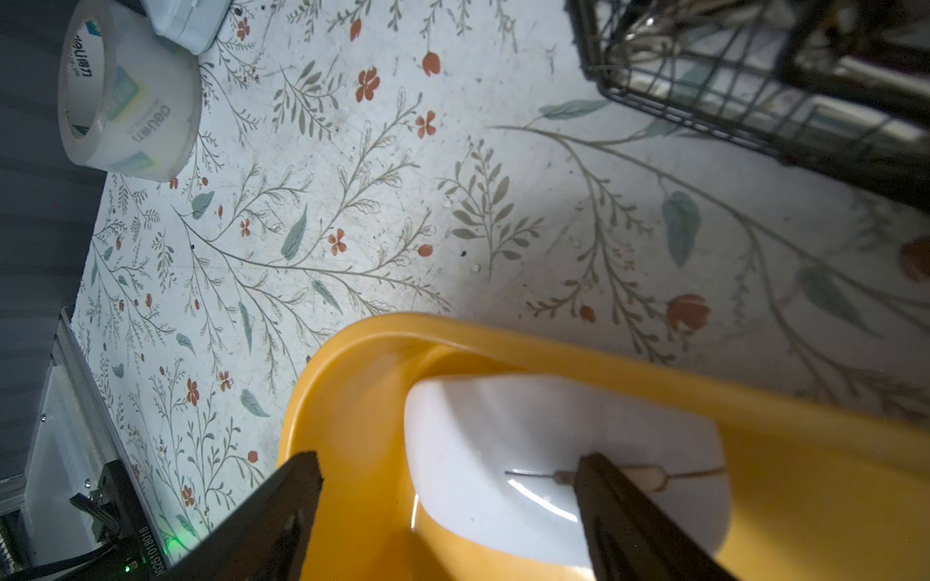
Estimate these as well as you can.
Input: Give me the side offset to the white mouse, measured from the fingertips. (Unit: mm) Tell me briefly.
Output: Maybe 2 mm to the right.
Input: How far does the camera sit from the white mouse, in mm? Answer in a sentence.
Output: That's 114 mm.
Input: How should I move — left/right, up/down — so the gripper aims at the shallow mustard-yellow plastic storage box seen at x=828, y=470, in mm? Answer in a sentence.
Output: Move the gripper 103 mm to the right and 5 mm up.
